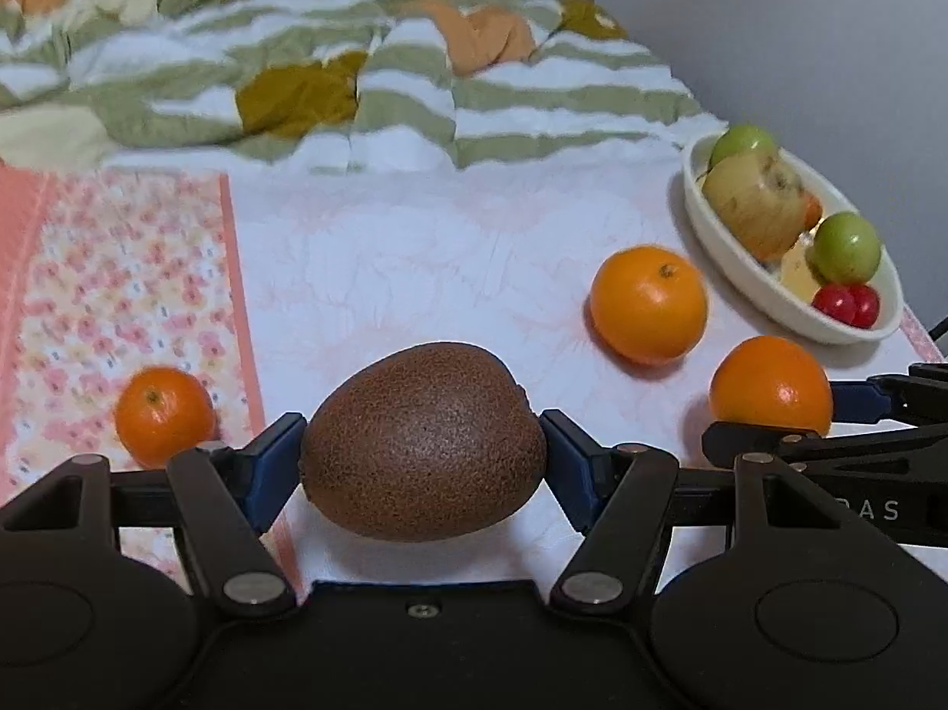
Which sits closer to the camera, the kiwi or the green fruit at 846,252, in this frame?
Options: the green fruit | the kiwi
the kiwi
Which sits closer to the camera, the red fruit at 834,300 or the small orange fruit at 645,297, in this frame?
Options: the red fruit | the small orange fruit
the small orange fruit
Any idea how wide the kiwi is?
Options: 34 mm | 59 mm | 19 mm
59 mm
